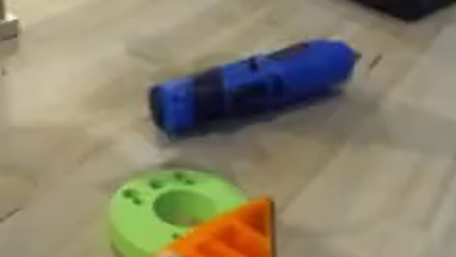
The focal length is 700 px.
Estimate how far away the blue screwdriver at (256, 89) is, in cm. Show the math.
Real size ~ 4.6 cm
Edge pixels: (248, 57), (263, 113)
Size in the image = sqrt((263 - 248)**2 + (113 - 57)**2) = 58 px
Depth = focal length * real size / size in the image = 700 * 4.6 / 58 = 55.5 cm
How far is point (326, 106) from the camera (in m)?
0.605
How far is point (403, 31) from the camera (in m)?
0.780
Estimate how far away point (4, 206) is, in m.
0.434
